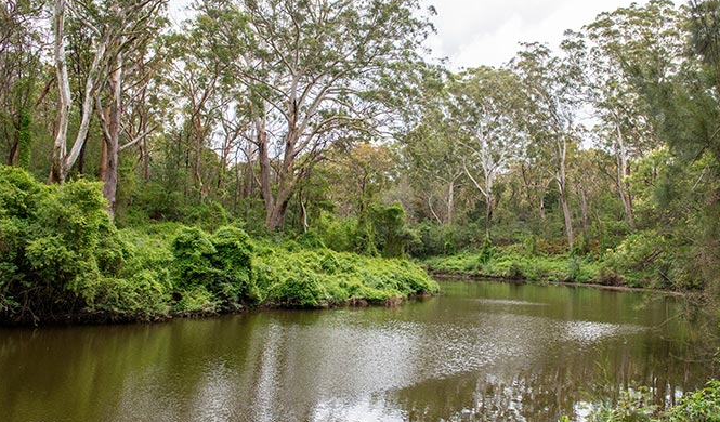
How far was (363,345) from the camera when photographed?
10002 mm

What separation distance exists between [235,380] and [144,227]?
41.6 feet

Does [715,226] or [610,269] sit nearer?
[715,226]

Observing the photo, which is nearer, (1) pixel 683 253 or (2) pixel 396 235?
(1) pixel 683 253

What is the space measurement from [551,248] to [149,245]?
30085 millimetres

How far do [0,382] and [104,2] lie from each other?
11892 millimetres

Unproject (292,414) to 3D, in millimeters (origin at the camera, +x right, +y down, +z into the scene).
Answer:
(-780, 2379, 5872)

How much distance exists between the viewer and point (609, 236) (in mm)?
30005

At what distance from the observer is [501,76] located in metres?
31.5

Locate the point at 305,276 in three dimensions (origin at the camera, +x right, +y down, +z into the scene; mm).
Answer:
(-1644, 1999, 15415)

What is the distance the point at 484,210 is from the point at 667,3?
81.5ft

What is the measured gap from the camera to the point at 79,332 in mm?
9785

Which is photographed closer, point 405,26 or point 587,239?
point 405,26

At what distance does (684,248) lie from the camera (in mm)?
7792

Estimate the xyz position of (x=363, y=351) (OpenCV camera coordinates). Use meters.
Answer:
(0.06, 2.65, 9.49)

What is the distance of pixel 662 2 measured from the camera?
2447 cm

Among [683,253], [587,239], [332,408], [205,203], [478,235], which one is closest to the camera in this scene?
[332,408]

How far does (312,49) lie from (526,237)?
2387 centimetres

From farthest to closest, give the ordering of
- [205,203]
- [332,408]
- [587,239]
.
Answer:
[587,239], [205,203], [332,408]

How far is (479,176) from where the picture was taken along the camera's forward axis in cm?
4262

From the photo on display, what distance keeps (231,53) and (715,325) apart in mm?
17528

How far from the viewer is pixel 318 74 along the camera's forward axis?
793 inches

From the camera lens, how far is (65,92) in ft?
43.6
